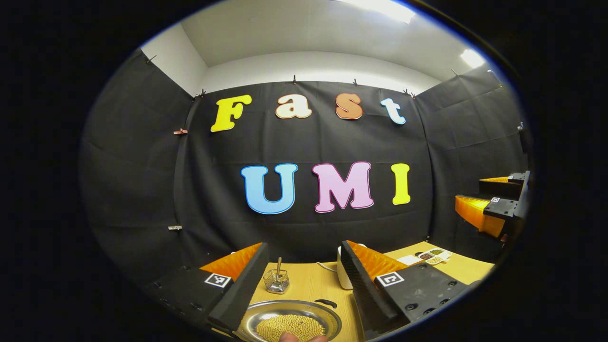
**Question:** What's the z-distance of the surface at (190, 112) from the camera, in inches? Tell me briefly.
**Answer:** The depth of the surface at (190, 112) is 35.5 in.

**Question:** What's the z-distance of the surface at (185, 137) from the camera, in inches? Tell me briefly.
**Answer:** The depth of the surface at (185, 137) is 34.3 in.

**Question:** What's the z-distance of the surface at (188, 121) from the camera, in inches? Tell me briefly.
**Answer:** The depth of the surface at (188, 121) is 35.2 in.

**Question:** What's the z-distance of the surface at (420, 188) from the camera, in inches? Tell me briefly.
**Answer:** The depth of the surface at (420, 188) is 35.0 in.

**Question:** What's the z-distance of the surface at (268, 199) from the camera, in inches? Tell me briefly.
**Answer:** The depth of the surface at (268, 199) is 33.7 in.

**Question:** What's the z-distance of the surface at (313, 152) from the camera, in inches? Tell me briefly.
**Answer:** The depth of the surface at (313, 152) is 35.3 in.

